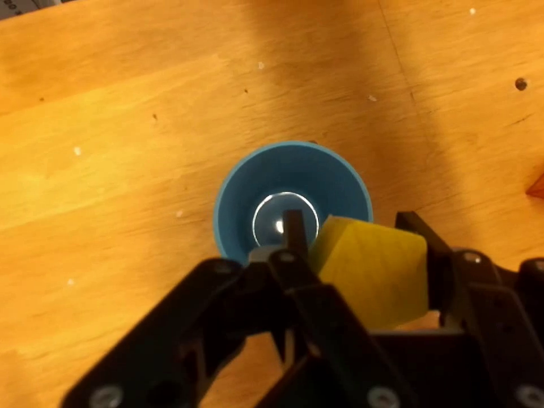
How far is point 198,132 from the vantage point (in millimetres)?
317

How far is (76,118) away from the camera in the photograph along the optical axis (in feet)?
1.05

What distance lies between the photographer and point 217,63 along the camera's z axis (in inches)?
12.75

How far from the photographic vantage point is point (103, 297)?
0.996 ft

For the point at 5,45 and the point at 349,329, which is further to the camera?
the point at 5,45

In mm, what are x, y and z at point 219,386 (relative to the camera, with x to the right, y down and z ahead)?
(-37, 128, 293)

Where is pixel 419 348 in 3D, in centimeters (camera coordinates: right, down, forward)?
(3.3, 3.2, 9.2)

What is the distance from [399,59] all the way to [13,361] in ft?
1.19

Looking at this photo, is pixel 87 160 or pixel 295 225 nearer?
pixel 295 225

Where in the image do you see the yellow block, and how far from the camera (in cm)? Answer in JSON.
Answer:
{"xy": [380, 271], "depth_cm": 13.5}

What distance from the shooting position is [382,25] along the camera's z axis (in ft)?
1.07

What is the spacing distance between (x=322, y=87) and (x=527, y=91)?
16.2 centimetres

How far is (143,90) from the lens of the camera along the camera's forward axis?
321 mm

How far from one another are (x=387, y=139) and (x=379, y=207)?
5.3 cm

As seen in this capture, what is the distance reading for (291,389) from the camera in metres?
0.08

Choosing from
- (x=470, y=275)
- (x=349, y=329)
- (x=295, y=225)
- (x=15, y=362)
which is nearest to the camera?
(x=349, y=329)

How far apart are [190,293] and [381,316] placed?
6.3cm

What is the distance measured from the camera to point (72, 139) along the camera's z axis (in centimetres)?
31.7
